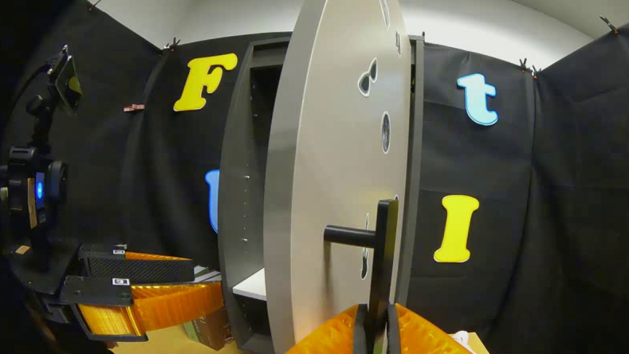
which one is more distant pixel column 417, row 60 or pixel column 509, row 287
Pixel column 509, row 287.
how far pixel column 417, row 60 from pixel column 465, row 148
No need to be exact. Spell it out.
Fifty-six centimetres.
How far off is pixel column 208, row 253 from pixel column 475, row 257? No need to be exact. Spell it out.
One hundred centimetres.
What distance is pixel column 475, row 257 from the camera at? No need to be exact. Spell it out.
Seventy-eight centimetres.
